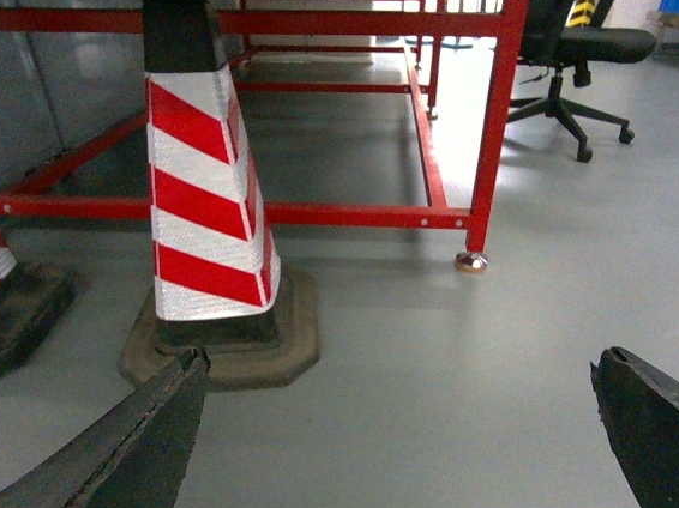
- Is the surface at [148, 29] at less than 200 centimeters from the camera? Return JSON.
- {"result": true}
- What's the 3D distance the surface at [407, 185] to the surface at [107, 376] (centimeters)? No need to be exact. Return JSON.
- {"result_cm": 110}
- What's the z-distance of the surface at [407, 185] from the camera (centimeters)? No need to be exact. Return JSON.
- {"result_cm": 164}
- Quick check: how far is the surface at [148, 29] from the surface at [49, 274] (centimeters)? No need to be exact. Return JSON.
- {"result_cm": 65}
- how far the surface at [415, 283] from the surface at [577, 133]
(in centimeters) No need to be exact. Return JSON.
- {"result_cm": 118}
